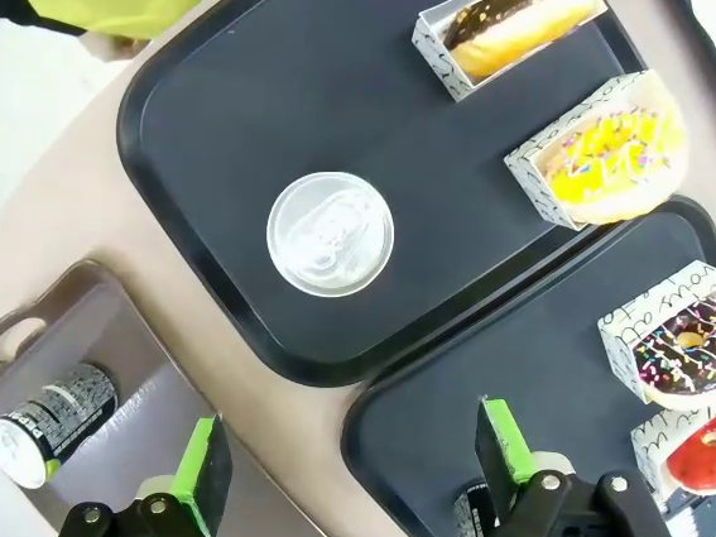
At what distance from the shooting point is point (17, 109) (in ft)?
3.40

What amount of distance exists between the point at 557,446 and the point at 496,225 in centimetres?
19.5

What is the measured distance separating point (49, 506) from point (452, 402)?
1.403ft

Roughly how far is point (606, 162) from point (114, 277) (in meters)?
0.33

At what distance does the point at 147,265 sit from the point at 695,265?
0.42 metres

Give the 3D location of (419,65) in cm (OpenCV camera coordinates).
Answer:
(4.0, -13.1, 27.2)

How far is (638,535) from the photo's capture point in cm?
6.8

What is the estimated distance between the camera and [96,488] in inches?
14.12

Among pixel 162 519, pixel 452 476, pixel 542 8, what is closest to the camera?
pixel 162 519

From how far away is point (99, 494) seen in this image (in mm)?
360

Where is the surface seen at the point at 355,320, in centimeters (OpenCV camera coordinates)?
(-0.2, 3.6, 31.2)

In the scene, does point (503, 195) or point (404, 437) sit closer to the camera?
point (503, 195)

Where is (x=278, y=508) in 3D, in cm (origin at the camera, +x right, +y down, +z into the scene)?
(-6.9, 20.7, 35.2)

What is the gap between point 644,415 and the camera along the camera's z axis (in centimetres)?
32.8

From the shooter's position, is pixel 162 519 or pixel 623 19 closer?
pixel 162 519

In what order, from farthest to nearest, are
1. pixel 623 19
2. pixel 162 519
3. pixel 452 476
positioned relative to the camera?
pixel 452 476 > pixel 623 19 > pixel 162 519

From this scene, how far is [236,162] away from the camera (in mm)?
289

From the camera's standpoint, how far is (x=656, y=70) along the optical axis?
0.27 metres

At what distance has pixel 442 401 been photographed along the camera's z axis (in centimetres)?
32.6

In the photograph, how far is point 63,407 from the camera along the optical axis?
256 millimetres

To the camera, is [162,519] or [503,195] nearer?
[162,519]

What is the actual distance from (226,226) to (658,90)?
29.1cm

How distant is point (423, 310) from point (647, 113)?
194 mm
